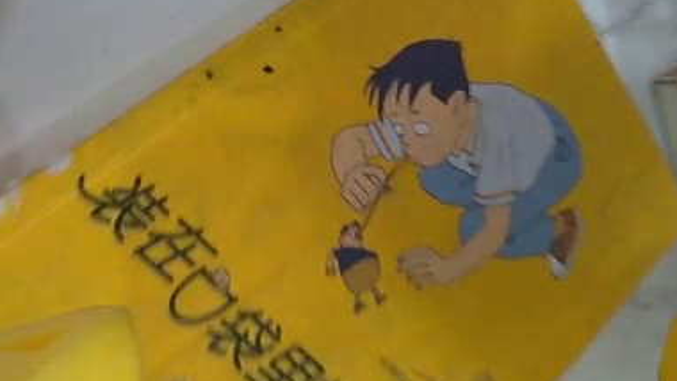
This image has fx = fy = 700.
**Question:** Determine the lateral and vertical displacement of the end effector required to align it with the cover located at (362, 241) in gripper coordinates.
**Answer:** Shift 12 millimeters left and 51 millimeters down.

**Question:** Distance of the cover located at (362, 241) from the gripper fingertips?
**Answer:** My estimate: 101 millimeters.

